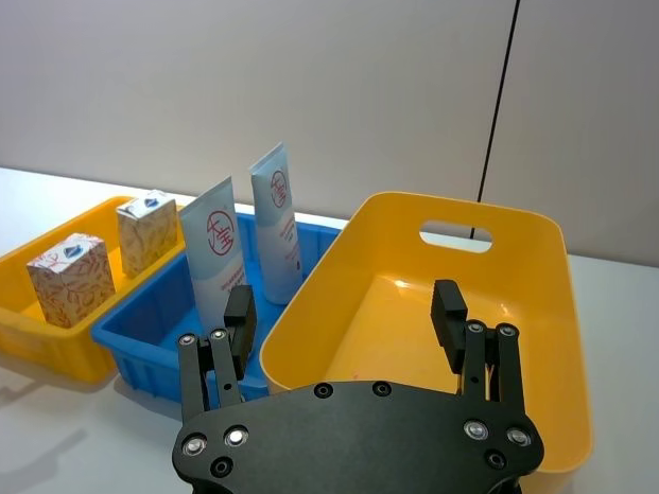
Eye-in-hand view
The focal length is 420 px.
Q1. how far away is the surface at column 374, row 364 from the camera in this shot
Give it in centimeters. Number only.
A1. 38.2

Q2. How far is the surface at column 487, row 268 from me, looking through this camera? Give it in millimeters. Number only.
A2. 427

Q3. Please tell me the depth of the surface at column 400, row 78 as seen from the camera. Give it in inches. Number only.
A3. 19.7

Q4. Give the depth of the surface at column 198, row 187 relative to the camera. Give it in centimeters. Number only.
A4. 69.8

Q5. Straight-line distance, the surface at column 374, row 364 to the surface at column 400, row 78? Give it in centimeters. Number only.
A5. 33.4

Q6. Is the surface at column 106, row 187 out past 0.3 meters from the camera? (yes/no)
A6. yes

